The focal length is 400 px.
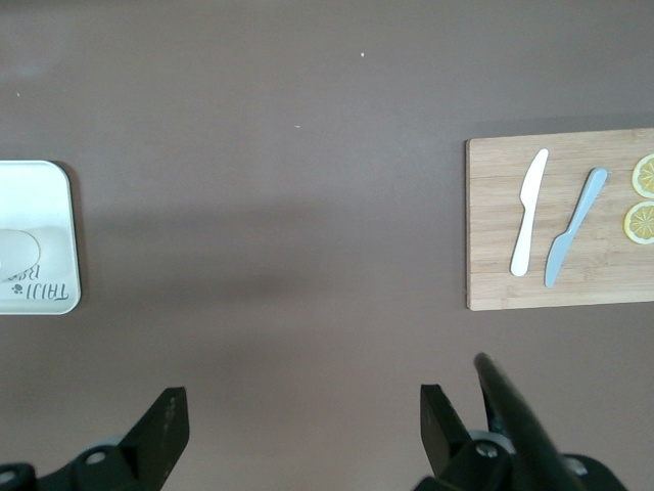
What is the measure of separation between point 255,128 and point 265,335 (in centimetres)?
29.5

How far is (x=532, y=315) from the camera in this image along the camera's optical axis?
1.878 feet

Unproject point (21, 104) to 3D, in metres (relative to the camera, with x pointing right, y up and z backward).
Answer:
(-0.421, 0.195, -0.536)

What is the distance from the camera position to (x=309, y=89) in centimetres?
52.8

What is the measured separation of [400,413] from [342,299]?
7.92 inches

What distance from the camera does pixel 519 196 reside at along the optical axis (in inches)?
20.93

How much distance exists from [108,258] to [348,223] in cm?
35.1

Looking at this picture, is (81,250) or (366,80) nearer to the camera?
(366,80)

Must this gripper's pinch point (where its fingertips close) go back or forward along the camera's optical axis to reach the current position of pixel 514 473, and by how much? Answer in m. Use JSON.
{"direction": "back", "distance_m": 0.067}

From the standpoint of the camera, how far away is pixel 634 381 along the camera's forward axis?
0.59m

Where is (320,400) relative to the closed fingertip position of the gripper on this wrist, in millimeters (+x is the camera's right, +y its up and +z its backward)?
(-3, -173, -436)

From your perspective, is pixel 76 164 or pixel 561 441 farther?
pixel 561 441

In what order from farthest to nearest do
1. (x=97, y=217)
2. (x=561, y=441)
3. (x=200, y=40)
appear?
(x=561, y=441) > (x=97, y=217) > (x=200, y=40)

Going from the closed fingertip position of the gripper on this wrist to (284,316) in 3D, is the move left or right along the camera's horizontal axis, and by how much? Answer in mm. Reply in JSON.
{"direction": "left", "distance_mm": 55}

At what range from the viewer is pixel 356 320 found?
57.8 centimetres

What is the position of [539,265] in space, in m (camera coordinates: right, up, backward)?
(0.290, -0.025, -0.545)

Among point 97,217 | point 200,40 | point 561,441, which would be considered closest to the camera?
point 200,40

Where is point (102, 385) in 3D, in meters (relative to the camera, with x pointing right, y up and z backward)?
(-0.348, -0.212, -0.601)

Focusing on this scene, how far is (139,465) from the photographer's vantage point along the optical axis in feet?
0.37

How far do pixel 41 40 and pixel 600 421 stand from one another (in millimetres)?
966

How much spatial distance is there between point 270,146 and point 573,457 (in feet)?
1.64

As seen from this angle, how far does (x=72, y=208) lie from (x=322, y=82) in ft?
1.29

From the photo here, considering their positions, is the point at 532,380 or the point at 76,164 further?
the point at 532,380

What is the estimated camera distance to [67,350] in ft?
1.95

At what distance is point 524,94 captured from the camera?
525 millimetres

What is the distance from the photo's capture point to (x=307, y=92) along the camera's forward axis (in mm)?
529

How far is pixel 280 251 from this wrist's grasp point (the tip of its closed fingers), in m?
0.41
